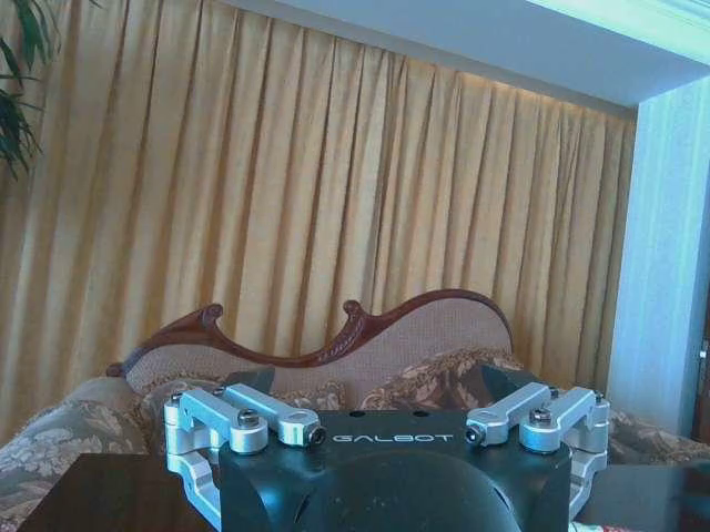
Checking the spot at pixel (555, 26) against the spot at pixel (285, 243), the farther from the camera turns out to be the spot at pixel (285, 243).
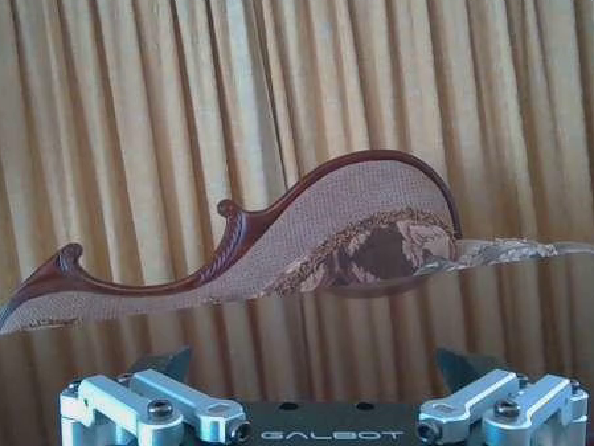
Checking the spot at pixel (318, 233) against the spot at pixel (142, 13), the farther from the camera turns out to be the spot at pixel (142, 13).
